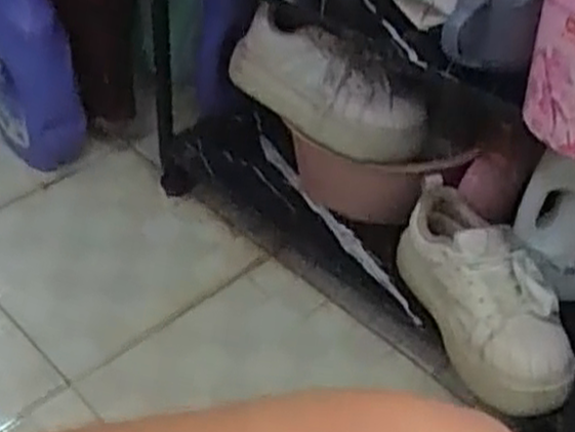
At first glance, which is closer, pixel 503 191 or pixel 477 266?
pixel 477 266

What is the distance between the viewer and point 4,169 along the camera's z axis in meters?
1.10

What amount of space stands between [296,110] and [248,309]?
238 millimetres

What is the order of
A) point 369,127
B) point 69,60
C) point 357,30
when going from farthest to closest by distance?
point 69,60
point 369,127
point 357,30

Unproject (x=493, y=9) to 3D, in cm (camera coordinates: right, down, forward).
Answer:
(16.0, -16.1, 64.0)

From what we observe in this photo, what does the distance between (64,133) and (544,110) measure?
2.187 feet

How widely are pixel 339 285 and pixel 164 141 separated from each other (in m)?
0.30

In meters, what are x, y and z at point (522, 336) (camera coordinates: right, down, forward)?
(0.217, 0.111, 0.767)

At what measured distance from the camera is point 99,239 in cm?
98.9

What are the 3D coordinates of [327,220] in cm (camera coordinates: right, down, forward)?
(4.6, 0.5, 96.8)

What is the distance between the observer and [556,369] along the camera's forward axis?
74.8 cm

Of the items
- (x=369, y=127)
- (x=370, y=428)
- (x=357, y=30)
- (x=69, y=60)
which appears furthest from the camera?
(x=69, y=60)

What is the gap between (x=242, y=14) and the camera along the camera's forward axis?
924 millimetres

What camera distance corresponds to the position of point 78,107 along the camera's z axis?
1072mm

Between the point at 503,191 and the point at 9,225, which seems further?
the point at 9,225

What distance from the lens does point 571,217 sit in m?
0.84

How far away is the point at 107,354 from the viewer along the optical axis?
2.854ft

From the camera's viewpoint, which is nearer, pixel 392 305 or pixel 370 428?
pixel 370 428

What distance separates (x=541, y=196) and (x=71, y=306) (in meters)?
0.53

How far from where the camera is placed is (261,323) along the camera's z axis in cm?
92.5

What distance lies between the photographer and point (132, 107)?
105.7cm

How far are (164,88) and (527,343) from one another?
0.52 metres

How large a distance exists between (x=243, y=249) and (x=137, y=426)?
692 millimetres
